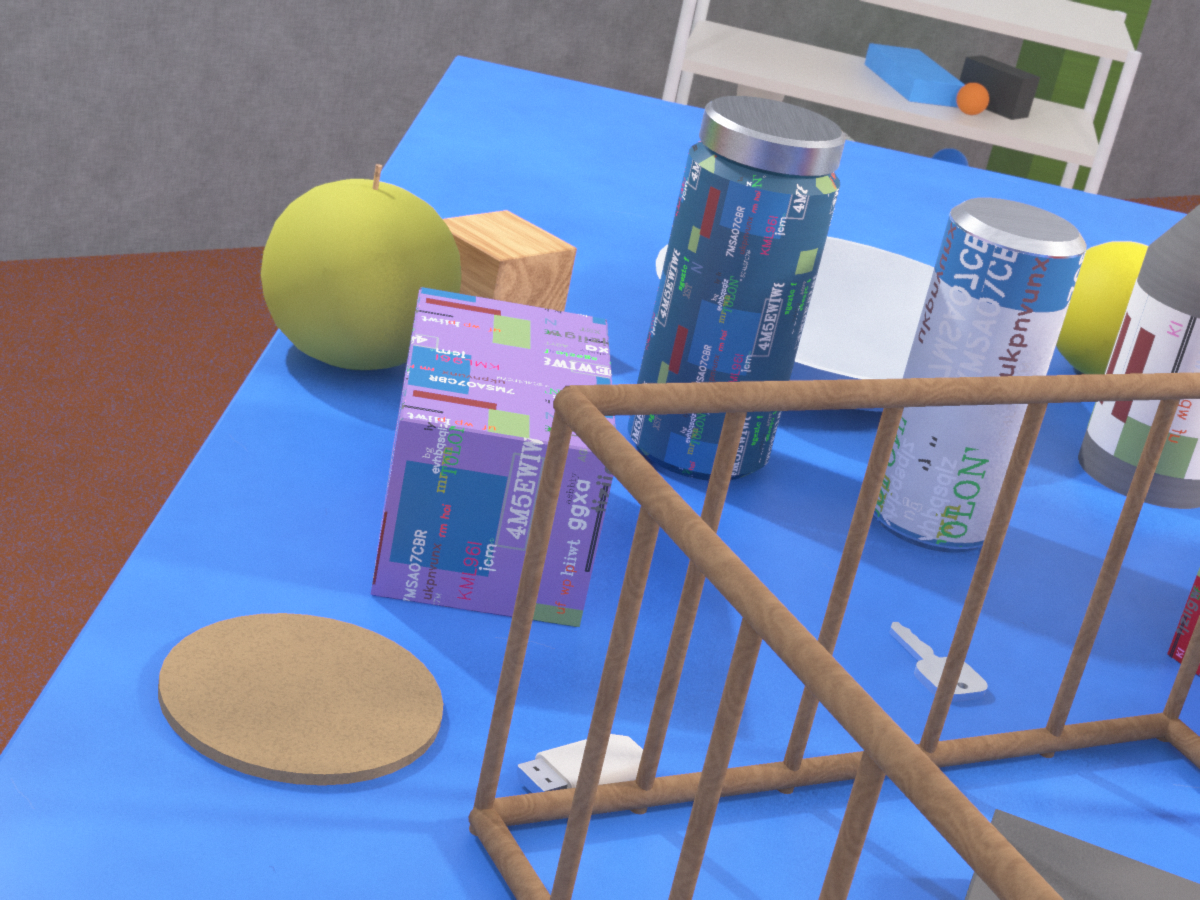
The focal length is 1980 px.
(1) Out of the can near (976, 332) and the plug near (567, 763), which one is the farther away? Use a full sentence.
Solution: In terms of distance to the camera, between the can near (976, 332) and the plug near (567, 763) the larger belongs to the can.
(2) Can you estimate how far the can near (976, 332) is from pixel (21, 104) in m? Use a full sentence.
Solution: Pixel (21, 104) and the can near (976, 332) are 2.489 m apart.
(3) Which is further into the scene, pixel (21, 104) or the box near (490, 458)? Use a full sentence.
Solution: When pixel (21, 104) and the box near (490, 458) are compared by camera distance, the farther is pixel (21, 104).
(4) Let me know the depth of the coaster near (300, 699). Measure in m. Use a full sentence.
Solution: The camera is separated from the coaster near (300, 699) by 0.604 m.
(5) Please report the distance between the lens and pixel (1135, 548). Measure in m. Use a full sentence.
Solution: The camera is separated from pixel (1135, 548) by 0.828 m.
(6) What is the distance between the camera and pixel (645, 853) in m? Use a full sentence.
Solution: In camera coordinates, pixel (645, 853) has a depth of 0.575 m.
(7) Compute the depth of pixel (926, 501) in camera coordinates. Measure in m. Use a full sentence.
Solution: Judging by eye, pixel (926, 501) is 0.778 m from the camera.
